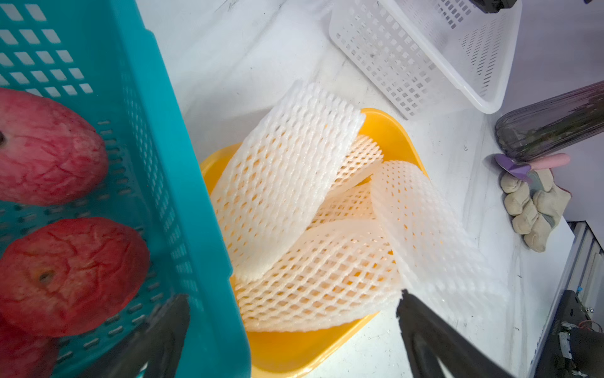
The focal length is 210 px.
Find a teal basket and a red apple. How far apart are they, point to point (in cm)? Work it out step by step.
Teal basket: pixel (80, 55), depth ≈ 15.8 cm
Red apple: pixel (53, 154), depth ≈ 13.0 cm
Gap across the image ≈ 7.4 cm
Depth gap = 15.8 - 13.0 = 2.8 cm
Straight-line distance = sqrt(gap across the image^2 + depth gap^2) = sqrt(7.4^2 + 2.8^2) = 7.9 cm
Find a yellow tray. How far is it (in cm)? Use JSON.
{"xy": [286, 353], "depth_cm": 15.6}
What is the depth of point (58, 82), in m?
0.166
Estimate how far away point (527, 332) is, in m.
0.340
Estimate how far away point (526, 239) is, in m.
0.391
